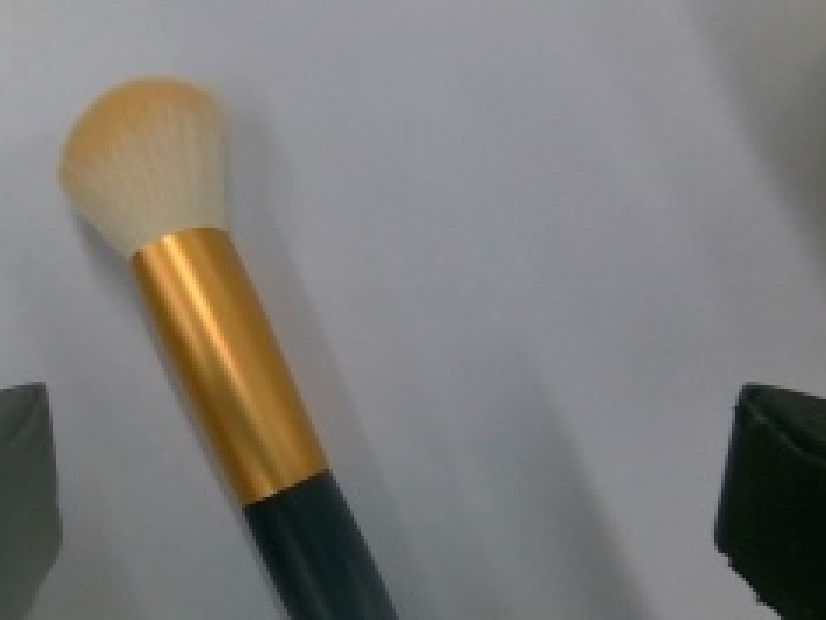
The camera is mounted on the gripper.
Verify: width of the gold ferrule at (201, 295) > 3.9 cm?
A: Yes B: No
B
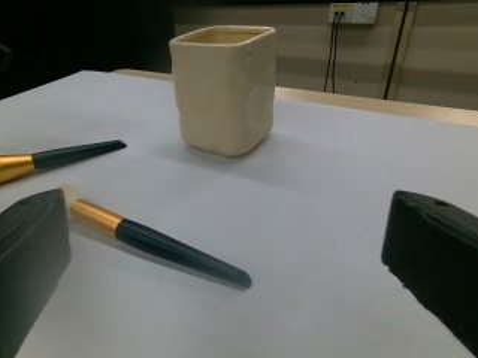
Verify: width of the cup at (223, 55) > 20 cm?
A: No B: Yes
A
